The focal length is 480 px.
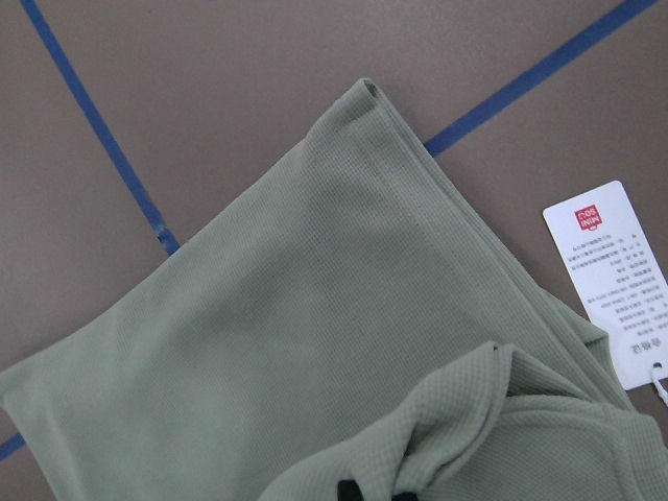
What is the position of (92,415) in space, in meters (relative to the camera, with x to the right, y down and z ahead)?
(-0.161, 0.111, 0.319)

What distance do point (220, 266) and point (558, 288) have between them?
0.193m

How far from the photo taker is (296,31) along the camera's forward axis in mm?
287

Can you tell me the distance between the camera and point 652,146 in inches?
9.52

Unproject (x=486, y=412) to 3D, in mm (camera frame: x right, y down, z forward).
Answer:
(63, 69, 202)

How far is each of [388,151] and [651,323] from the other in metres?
0.161

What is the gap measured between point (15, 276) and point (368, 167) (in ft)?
0.864

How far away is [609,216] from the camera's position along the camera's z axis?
246mm

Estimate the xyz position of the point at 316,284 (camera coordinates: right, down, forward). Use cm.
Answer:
(-1.1, 2.1, 28.1)

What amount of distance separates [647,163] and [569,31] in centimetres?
7.9

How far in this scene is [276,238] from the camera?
0.289 meters

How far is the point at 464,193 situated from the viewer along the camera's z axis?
0.262 metres

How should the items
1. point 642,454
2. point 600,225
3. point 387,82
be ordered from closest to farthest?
1. point 642,454
2. point 600,225
3. point 387,82

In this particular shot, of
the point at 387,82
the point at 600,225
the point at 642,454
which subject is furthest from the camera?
the point at 387,82

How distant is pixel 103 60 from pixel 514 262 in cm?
29.3

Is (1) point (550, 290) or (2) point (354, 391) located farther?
(2) point (354, 391)

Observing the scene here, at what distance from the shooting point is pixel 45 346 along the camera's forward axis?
13.07 inches

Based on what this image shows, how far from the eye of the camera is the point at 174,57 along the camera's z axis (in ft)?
1.020

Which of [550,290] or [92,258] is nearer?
[550,290]

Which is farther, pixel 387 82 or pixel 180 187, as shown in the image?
pixel 180 187

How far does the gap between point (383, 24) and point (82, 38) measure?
20.8cm

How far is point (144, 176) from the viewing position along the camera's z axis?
31.5cm

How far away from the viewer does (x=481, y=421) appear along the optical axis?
20.0 centimetres
